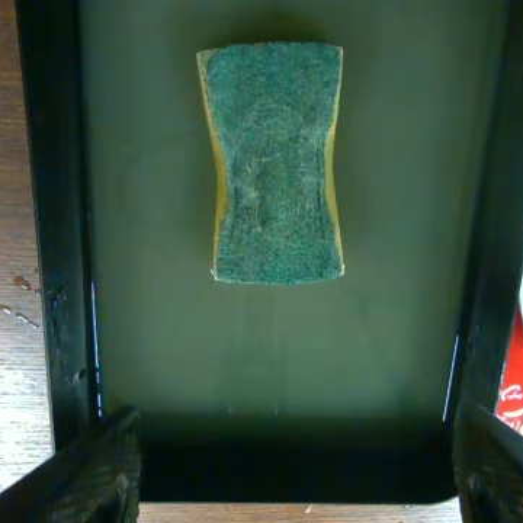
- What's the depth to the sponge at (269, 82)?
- approximately 0.18 m
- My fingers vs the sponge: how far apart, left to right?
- left by 0.01 m
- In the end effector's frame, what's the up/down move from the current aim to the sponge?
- up by 0.06 m
